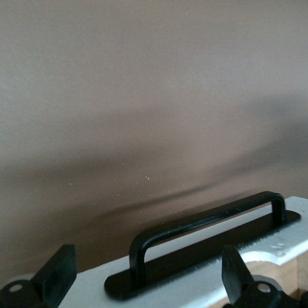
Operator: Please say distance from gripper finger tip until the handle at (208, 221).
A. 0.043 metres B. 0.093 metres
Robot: B
